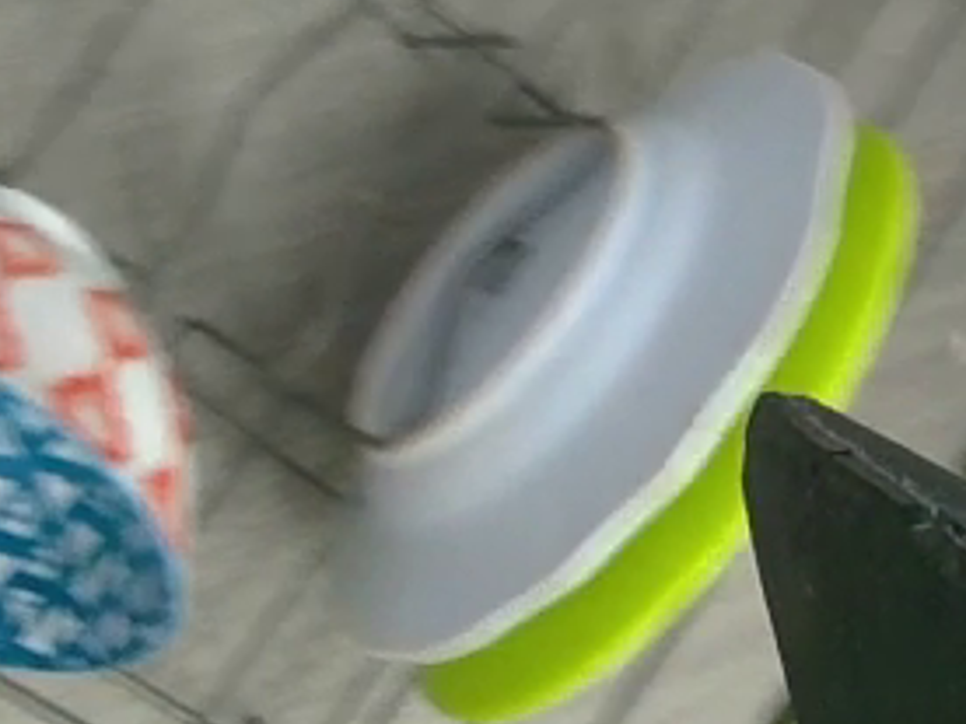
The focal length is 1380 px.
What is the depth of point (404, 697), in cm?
36.6
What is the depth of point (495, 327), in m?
0.262
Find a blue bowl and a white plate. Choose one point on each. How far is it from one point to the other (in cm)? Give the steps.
Blue bowl: pixel (33, 568), depth ≈ 24.2 cm
White plate: pixel (593, 323), depth ≈ 24.1 cm
Difference across the image ≈ 10.7 cm
Depth difference = 24.2 − 24.1 = 0.1 cm
Distance = √(difference across the image² + depth difference²) = √(10.7² + 0.1²) = 10.7 cm
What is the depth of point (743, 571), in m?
0.401
